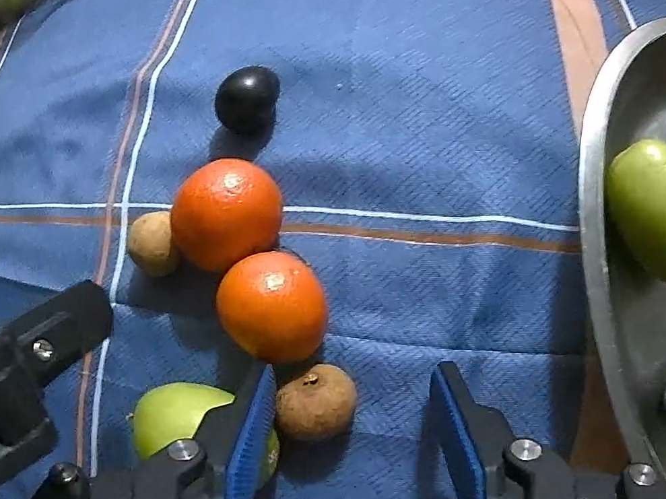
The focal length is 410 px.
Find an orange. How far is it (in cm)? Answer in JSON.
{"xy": [229, 206], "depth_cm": 11.9}
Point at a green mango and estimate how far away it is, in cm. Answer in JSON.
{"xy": [655, 196], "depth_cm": 10.1}
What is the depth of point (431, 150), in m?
0.144
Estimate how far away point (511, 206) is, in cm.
13.6
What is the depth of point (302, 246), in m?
0.146
